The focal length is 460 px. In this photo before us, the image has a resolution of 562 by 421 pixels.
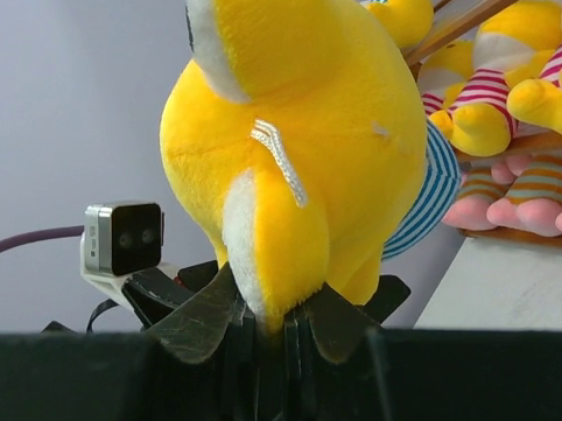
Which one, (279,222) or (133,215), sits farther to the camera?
(133,215)

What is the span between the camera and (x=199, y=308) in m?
0.09

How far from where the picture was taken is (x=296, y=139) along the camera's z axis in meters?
0.11

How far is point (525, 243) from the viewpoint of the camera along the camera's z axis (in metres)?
0.63

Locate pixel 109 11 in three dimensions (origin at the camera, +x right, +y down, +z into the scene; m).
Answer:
(-0.257, -0.298, 0.665)

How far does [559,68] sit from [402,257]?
0.47m

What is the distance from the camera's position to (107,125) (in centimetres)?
67.3

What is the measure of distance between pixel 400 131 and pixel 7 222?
685mm

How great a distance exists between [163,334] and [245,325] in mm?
15

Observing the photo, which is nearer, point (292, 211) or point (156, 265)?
point (292, 211)

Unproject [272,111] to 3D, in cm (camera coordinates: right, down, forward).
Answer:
(-0.2, -2.3, 10.8)

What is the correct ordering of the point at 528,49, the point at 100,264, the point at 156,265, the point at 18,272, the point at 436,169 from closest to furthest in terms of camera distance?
the point at 436,169
the point at 100,264
the point at 156,265
the point at 528,49
the point at 18,272

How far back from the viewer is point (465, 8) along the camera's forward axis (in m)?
0.45

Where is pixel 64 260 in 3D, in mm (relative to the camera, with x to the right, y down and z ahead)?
(-313, 72, 658)

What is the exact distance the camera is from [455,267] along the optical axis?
0.75 m

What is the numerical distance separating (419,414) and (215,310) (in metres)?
0.07

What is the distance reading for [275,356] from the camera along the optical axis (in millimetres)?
101

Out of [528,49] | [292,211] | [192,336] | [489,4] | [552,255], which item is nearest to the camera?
[192,336]

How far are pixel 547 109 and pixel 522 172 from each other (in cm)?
22.5

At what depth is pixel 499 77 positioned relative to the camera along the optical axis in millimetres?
473

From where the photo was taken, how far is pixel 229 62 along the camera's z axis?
0.329ft

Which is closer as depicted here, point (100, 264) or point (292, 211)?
point (292, 211)
